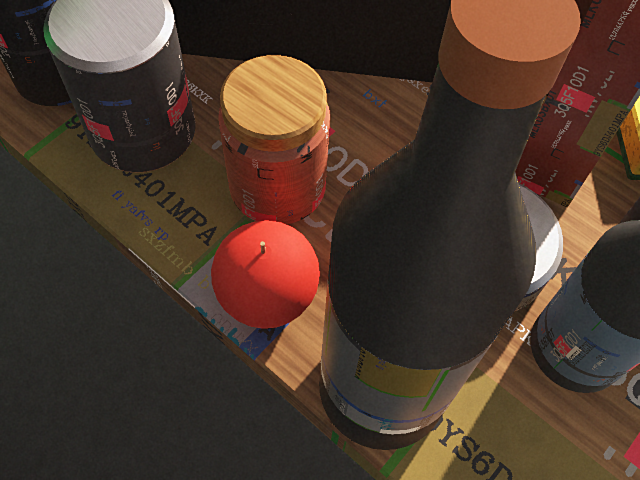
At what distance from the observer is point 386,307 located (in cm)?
25.2

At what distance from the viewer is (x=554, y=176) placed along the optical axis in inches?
18.78

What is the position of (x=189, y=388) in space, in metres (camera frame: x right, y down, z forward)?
(-0.222, 0.253, 1.246)

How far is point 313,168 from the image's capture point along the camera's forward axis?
1.430 feet

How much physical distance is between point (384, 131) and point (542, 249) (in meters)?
0.145

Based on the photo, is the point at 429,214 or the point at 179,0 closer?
the point at 429,214

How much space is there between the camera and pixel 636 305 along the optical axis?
13.37 inches

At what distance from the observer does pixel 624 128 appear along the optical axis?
512 mm

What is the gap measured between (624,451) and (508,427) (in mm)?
67

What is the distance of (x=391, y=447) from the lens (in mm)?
414

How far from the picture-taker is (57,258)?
1.352m

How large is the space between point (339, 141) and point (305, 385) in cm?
17.8

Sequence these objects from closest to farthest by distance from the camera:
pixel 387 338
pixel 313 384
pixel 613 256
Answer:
pixel 387 338 → pixel 613 256 → pixel 313 384

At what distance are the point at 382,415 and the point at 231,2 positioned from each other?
299mm

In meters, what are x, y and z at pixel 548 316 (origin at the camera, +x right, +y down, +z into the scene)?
(0.131, 0.044, 0.419)

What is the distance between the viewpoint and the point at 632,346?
1.196ft

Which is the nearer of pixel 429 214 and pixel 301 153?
pixel 429 214
